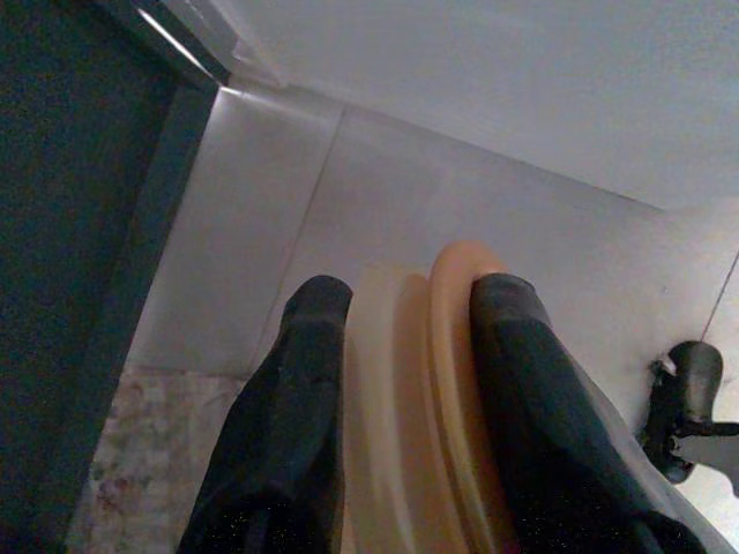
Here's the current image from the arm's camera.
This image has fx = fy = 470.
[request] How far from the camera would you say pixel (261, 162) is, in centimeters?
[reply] The depth is 68.1 centimeters.
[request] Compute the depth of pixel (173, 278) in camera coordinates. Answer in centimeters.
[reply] Roughly 69.4 centimeters from the viewpoint.
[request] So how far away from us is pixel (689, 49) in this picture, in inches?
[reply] Somewhere near 11.1 inches.
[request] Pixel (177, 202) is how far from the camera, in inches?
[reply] 27.0 inches from the camera.
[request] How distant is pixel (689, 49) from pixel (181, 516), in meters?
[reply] Around 0.790 meters, point to point.
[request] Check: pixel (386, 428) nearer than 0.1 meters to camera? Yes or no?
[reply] Yes.
